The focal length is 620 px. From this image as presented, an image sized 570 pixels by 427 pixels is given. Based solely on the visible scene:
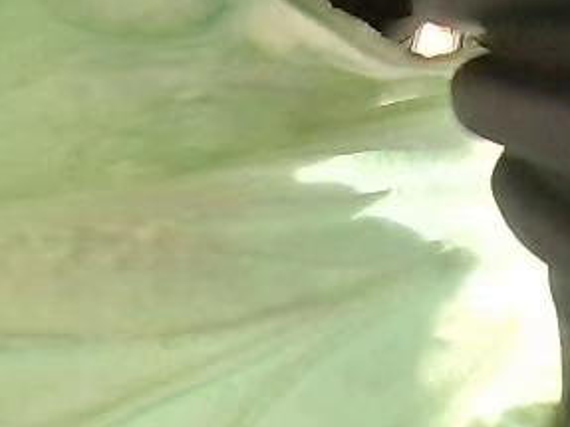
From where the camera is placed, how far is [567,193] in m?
0.06

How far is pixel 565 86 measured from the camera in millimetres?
55

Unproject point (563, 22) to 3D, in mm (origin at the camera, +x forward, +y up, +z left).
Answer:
(52, 15, -22)

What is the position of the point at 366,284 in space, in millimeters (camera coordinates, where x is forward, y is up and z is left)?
(105, -12, -14)

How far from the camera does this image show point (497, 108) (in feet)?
0.20

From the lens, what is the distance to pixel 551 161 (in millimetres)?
59

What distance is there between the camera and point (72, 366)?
9.5 centimetres

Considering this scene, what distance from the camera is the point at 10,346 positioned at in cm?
9.5

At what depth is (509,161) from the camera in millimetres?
68

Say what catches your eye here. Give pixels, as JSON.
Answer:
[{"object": "broad leaf", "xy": [66, 324]}]

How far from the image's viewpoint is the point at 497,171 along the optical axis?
2.79 inches
